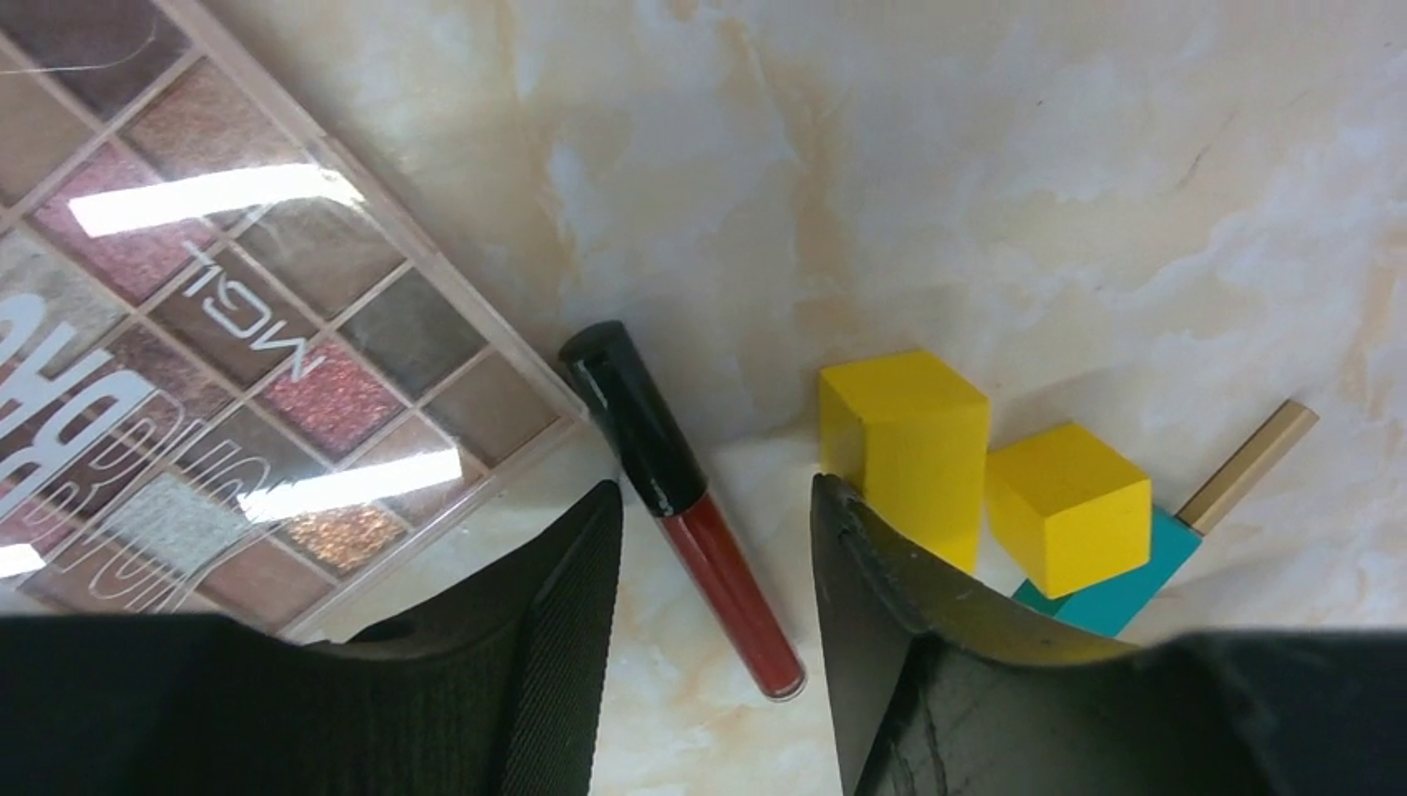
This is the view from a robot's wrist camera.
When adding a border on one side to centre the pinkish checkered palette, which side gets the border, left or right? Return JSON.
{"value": "left"}
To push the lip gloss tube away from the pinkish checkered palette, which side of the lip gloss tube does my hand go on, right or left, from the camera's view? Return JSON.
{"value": "left"}
